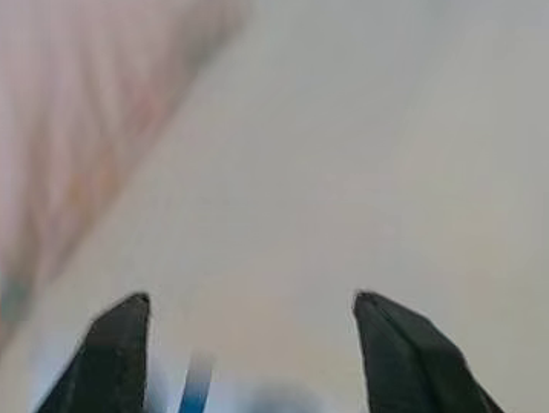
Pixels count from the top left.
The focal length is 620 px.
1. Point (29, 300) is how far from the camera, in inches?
13.0
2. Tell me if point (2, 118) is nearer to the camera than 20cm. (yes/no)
No.
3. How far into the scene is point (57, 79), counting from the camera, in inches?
15.7
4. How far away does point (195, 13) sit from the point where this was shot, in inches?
17.8
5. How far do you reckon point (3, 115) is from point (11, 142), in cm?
1.7
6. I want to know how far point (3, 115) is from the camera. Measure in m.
0.374
